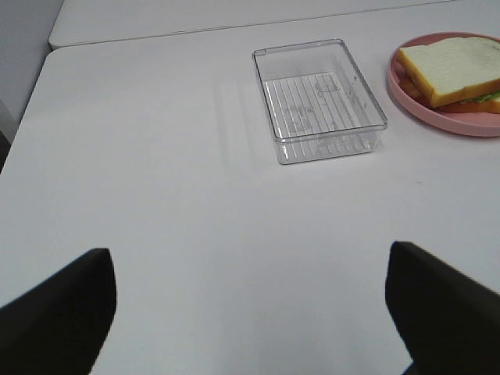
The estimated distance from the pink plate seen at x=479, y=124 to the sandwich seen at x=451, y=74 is 73 mm.
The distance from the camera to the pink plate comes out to 496 mm.
